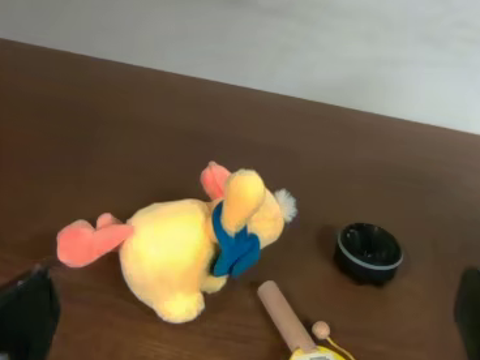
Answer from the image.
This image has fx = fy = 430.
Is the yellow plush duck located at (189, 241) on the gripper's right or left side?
Looks like left.
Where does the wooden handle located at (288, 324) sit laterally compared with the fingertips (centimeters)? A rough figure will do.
Best guess: 2 cm right.
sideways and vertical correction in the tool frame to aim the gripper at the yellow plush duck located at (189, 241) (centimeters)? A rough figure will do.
Go 4 cm left and 10 cm down.
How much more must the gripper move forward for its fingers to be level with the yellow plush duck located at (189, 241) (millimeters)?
That'd be 140 mm.
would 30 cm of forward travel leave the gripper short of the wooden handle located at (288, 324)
No.
